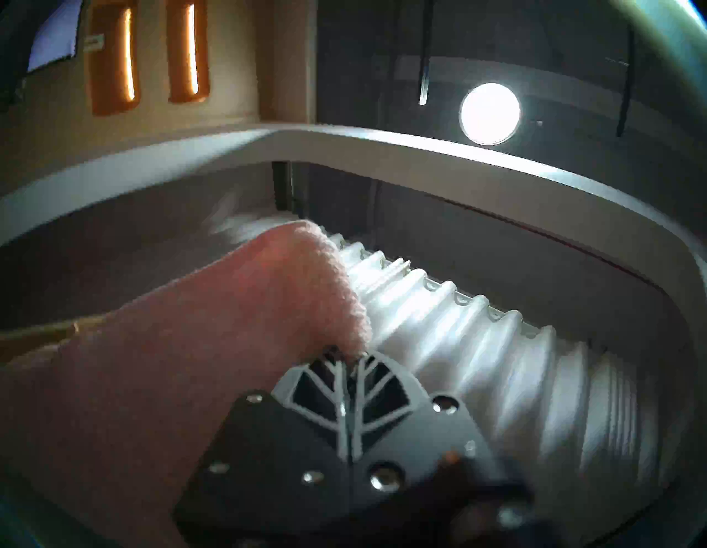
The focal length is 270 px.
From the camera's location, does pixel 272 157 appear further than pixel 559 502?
Yes

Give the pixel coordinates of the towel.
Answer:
(190, 364)

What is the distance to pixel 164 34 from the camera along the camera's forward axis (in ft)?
5.08

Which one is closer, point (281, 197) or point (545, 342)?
point (545, 342)

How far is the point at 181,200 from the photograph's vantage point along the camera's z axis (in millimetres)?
2317

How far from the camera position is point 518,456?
3.136ft

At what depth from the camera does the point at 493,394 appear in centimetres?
121.5

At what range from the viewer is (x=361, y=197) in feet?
9.81

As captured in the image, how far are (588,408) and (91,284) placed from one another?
324.1cm

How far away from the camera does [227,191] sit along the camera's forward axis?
104.55 inches

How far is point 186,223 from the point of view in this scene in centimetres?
242.2

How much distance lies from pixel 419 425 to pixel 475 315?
1783 millimetres

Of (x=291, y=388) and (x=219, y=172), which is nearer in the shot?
(x=291, y=388)

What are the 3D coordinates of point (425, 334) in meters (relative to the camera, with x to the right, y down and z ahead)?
(0.443, 0.367, 1.538)

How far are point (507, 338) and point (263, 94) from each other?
2.81 m

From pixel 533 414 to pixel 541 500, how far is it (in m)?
0.40

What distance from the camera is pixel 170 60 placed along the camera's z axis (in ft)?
5.50

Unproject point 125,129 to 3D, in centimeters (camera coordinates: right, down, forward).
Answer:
(-166.2, -105.0, 166.2)
